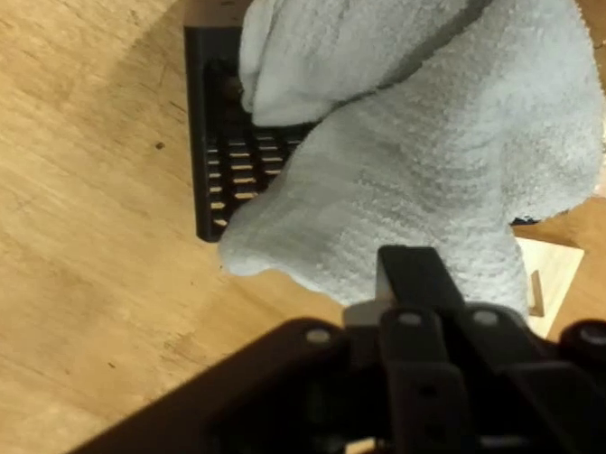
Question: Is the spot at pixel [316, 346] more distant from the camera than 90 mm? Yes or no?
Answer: yes

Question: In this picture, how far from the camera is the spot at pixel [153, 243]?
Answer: Roughly 387 mm.

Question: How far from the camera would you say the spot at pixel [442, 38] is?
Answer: Depth: 192 mm.

